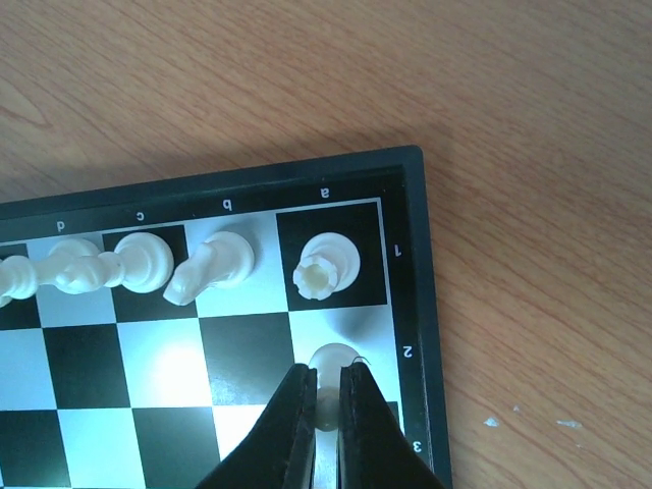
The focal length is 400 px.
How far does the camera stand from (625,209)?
0.12 m

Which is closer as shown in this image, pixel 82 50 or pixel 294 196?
pixel 294 196

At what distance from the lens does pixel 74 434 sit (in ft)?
0.48

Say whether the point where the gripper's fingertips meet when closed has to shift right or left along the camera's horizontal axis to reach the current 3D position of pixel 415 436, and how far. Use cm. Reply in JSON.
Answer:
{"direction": "right", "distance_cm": 2.7}

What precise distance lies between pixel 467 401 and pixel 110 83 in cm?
17.4

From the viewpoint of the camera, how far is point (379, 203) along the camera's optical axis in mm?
119

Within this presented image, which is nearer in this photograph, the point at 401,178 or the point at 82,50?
the point at 401,178

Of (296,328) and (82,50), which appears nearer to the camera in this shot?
(296,328)

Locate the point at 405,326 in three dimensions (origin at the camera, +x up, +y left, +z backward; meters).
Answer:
(-0.025, -0.024, -0.122)

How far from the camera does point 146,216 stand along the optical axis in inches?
5.22

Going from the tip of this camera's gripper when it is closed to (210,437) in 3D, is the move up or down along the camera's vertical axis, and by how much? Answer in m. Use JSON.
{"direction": "down", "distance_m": 0.034}

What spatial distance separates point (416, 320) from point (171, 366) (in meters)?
0.09

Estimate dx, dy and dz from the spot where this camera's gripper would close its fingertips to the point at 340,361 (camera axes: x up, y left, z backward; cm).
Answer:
(0.2, -0.3, -1.3)

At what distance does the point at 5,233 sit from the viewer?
143 mm

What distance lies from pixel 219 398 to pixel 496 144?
12.5 centimetres

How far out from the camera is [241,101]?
14.0cm

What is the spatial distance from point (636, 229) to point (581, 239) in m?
0.02

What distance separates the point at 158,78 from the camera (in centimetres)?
14.4

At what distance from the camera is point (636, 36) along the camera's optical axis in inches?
4.59

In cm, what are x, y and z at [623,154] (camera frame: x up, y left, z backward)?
(2.7, -9.1, -12.1)

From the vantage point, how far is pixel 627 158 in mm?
121

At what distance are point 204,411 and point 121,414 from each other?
0.03 metres

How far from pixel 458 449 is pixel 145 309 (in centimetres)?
12.1

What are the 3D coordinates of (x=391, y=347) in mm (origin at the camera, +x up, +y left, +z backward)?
(-32, -20, -124)

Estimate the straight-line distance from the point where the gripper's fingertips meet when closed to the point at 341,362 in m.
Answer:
0.01
